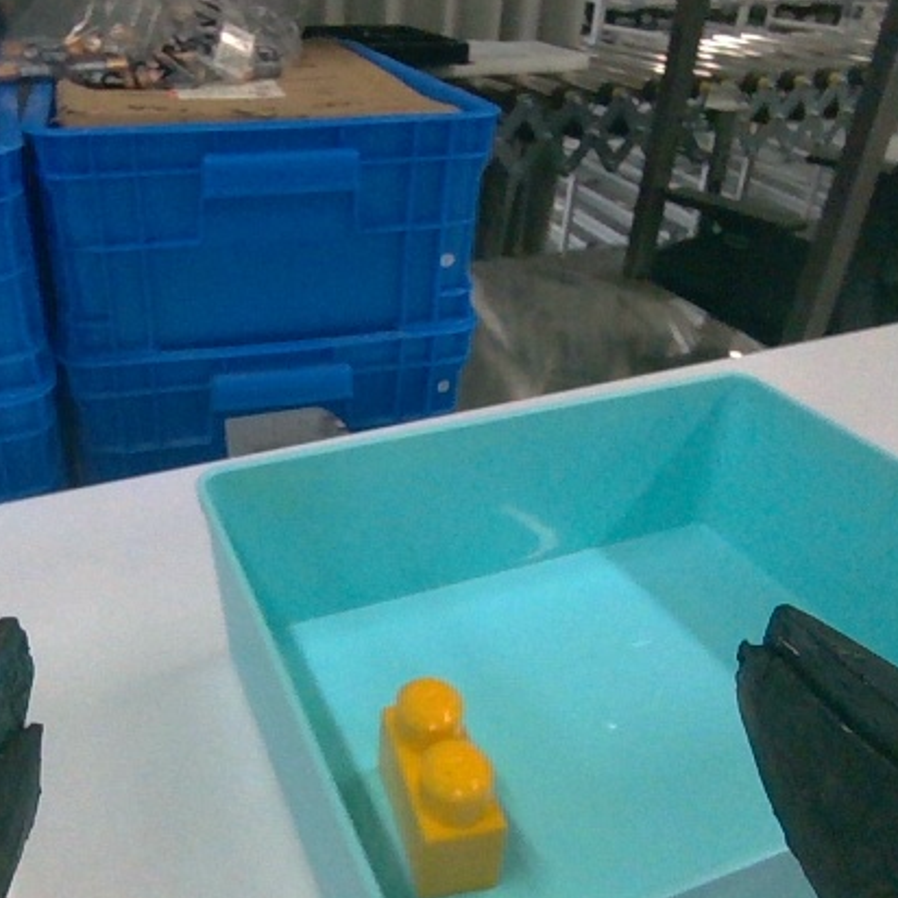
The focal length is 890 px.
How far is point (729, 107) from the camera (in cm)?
175.0
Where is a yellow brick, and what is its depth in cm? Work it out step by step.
Position in the image: (447, 785)
Endpoints: (410, 681), (472, 890)
Apparent size = √((472 − 410)² + (890 − 681)²) = 218 px
True size ≈ 7.6 cm
Distance = focal length × true size ÷ apparent size = 890 × 7.6 ÷ 218 = 31.0 cm
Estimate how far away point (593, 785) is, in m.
0.363
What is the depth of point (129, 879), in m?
0.332
